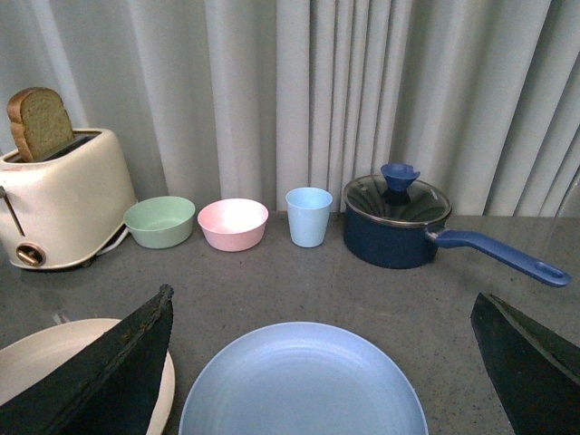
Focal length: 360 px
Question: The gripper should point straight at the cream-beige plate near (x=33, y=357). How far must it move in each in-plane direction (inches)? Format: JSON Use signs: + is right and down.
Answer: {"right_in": -11.5, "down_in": 10.1}

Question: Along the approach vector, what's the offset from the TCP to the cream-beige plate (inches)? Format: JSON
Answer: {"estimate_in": 7.4}

